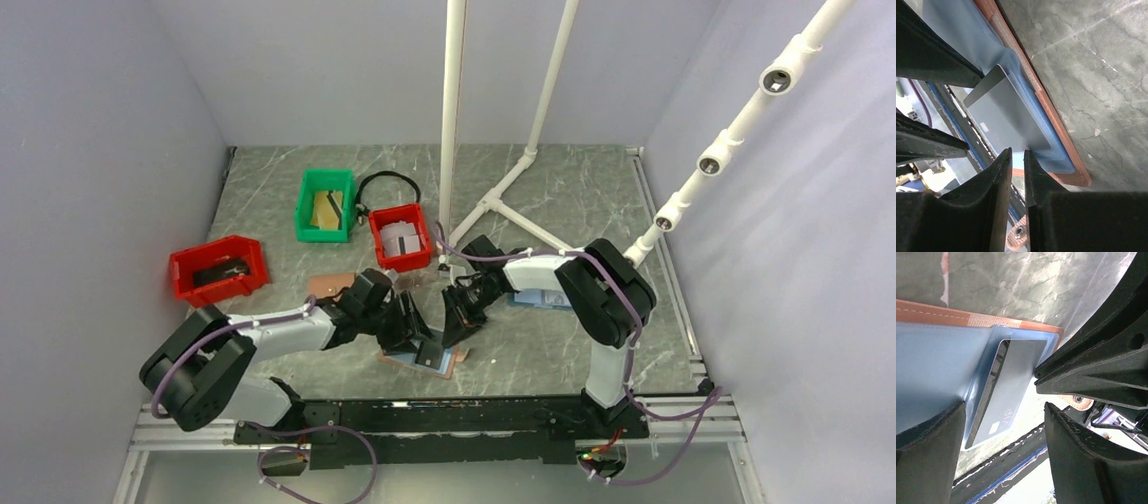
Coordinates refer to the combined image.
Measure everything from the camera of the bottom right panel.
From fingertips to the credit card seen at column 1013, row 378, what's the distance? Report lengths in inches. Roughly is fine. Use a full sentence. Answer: Right now, the credit card seen at column 1013, row 378 is 1 in from the gripper tips.
